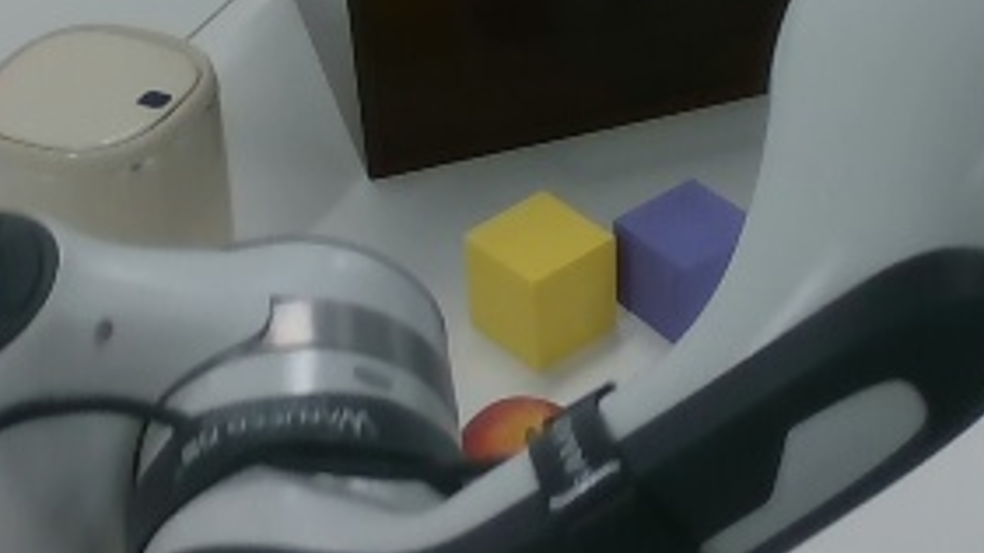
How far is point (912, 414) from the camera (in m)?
0.521
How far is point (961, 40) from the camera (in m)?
0.522
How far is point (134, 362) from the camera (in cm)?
59.6
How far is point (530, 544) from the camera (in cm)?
51.9
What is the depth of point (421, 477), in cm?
57.6
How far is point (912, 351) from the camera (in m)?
0.511
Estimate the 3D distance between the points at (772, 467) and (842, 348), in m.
0.036
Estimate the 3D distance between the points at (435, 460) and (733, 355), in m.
0.108
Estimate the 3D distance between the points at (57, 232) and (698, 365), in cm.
19.1
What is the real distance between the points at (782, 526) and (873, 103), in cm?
10.8
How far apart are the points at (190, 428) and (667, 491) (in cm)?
14.2
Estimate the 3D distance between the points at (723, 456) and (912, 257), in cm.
6.6
